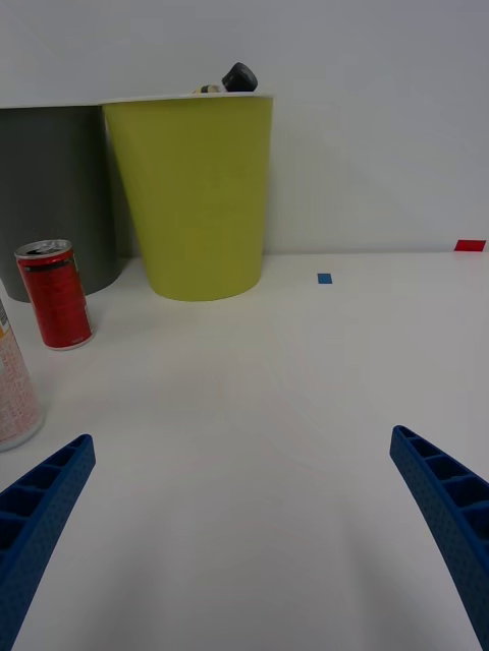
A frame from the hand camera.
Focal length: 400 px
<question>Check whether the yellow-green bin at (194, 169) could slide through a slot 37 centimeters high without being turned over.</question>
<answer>Yes</answer>
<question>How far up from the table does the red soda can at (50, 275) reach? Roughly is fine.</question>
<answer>Around 10 centimeters</answer>
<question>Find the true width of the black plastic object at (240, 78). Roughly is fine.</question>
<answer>Around 3 centimeters</answer>
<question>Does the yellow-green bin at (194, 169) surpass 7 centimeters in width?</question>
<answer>Yes</answer>
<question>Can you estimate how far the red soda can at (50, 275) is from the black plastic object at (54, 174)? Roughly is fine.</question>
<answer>Around 14 centimeters</answer>
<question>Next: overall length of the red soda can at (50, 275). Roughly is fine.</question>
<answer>Around 11 centimeters</answer>
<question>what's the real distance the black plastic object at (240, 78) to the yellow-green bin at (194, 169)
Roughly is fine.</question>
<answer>Around 10 centimeters</answer>
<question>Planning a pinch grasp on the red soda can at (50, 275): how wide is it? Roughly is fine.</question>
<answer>Around 5 centimeters</answer>
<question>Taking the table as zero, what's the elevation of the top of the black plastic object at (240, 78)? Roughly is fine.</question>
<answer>Around 25 centimeters</answer>
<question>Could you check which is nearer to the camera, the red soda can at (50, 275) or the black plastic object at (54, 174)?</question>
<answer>The red soda can</answer>
